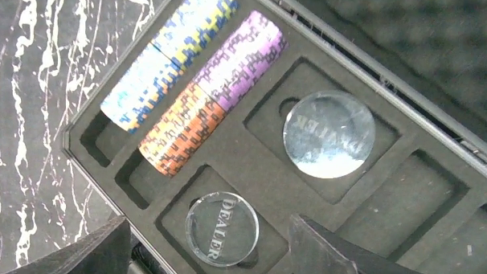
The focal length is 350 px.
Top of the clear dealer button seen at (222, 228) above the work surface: 4.6cm.
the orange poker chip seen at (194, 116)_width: 3.6cm.
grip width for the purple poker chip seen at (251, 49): 3.5cm.
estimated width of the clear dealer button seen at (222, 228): 5.8cm.
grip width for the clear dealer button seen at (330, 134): 6.3cm.
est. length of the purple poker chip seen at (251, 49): 6.7cm.
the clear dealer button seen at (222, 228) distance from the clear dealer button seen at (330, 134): 10.8cm.
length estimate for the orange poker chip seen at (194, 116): 6.6cm.
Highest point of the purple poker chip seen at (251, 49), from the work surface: 7.1cm.
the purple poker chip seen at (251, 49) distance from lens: 24.8cm.
